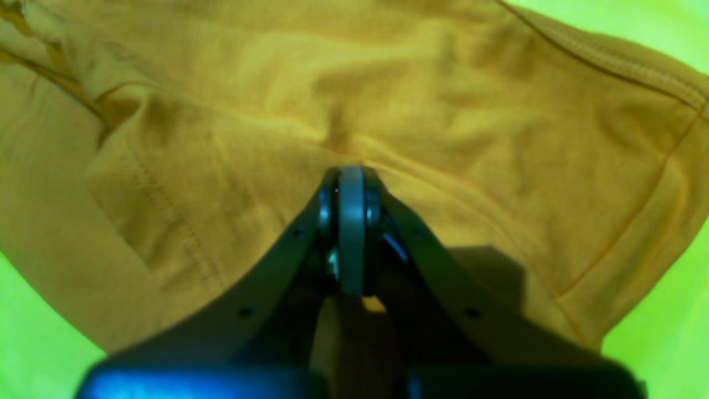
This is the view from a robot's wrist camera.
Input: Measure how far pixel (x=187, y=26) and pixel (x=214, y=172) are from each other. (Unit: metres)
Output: About 0.074 meters.
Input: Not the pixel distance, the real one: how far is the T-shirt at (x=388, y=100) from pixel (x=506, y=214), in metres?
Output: About 0.067 meters.
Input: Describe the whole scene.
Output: A rumpled mustard-yellow piece of cloth, which looks like a garment, lies on a bright green surface. A dark gripper reaches in from the bottom of the view, with its tip over the middle of the cloth. The cloth has creases and seams and fills most of the picture.
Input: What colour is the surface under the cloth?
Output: The surface is bright green.
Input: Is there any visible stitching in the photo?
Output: Yes, lines of stitching can be seen along some of the seams.
